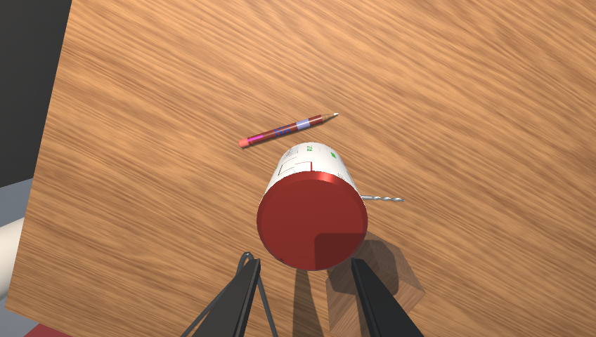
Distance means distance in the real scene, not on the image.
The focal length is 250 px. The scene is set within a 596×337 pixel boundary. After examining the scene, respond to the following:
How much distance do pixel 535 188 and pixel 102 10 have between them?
0.463 m

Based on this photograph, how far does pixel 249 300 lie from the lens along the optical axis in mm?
95

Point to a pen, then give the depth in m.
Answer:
(284, 130), 0.247 m

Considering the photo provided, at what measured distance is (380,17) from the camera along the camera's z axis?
224mm

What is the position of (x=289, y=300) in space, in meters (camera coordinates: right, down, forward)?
(-0.011, 0.166, 0.315)

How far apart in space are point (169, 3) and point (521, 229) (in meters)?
0.426

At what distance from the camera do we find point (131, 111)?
0.257 m

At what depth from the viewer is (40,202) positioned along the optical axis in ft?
0.956

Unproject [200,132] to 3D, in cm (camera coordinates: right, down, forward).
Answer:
(-10.1, -3.8, 26.0)

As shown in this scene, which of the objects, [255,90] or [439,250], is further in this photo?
[439,250]

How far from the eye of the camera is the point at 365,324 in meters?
0.234

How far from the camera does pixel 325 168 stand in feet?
0.545

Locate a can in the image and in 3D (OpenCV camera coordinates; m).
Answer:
(311, 210), at (0.009, 0.027, 0.159)

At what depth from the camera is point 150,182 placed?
0.278m

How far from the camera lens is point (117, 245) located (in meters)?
0.303

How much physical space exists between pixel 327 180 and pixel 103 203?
279 mm

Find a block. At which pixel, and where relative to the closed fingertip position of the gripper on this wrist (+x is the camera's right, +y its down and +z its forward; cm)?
(386, 269), offset (7.4, 4.5, 10.4)

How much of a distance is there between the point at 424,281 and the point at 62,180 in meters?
0.434

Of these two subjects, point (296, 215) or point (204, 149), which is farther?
point (204, 149)

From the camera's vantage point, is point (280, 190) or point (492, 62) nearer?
point (280, 190)
